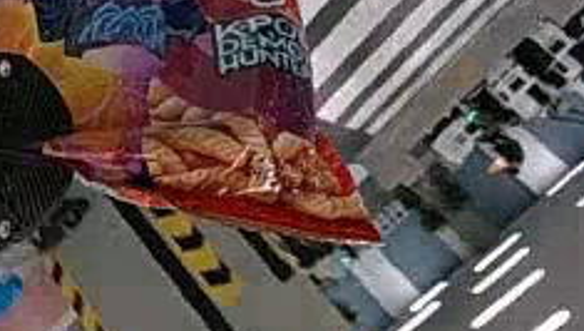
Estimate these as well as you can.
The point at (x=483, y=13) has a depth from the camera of 5.42 m.
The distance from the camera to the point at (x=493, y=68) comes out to 7.68 m.
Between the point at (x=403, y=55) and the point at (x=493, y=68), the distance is 3.71 m.
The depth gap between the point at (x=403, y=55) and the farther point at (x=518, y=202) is 8.11 m.
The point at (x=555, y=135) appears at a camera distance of 12.33 m.
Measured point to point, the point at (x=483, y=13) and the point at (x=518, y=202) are 8.17 m apart.
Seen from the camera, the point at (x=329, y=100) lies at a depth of 3.99 m.
